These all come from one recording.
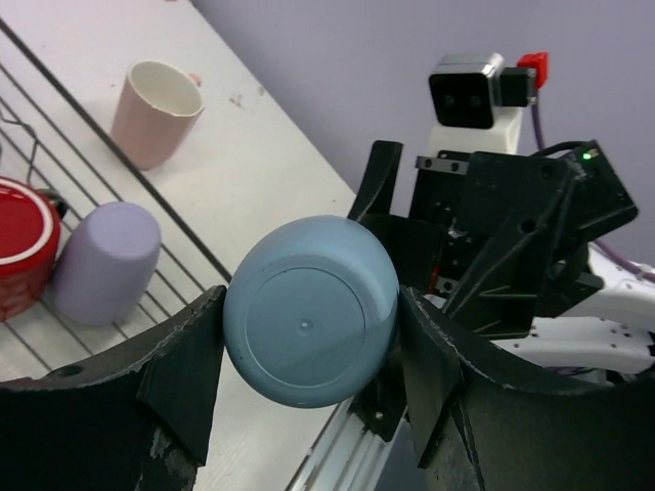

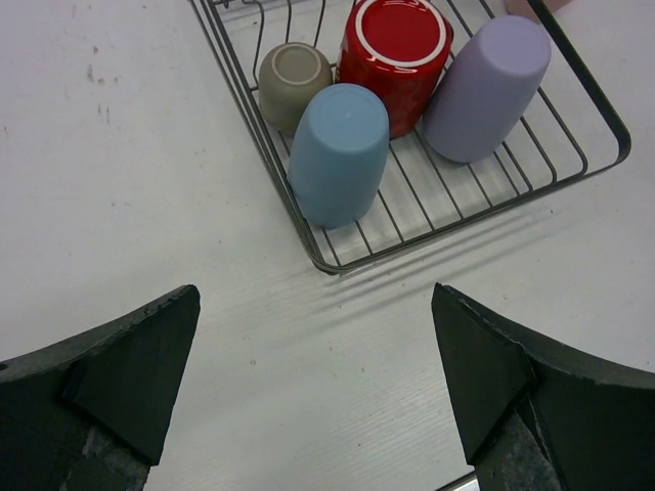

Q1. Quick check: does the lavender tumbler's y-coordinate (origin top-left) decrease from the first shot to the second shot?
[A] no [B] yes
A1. B

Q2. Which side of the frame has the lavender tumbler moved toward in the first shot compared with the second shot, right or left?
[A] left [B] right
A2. A

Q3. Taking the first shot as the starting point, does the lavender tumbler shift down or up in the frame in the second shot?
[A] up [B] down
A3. A

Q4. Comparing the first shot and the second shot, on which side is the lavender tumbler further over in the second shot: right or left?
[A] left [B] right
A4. B

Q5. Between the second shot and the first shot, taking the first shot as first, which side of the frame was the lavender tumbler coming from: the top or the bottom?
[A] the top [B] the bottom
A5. B

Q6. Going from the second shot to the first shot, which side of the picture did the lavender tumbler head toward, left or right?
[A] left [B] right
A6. A

